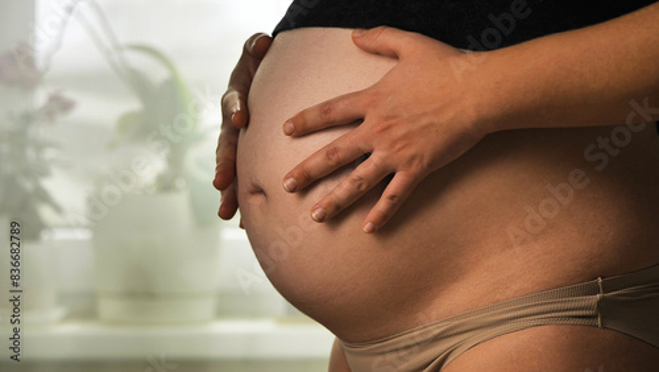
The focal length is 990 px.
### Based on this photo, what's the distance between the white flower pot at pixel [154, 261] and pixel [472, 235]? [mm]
about 691 millimeters

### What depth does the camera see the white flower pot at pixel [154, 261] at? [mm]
about 1241 millimeters

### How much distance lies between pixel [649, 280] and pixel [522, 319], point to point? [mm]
about 88 millimeters

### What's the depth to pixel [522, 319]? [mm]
about 608 millimeters

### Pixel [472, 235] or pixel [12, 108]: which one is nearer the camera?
pixel [472, 235]

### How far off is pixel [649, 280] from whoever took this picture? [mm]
about 626 millimeters

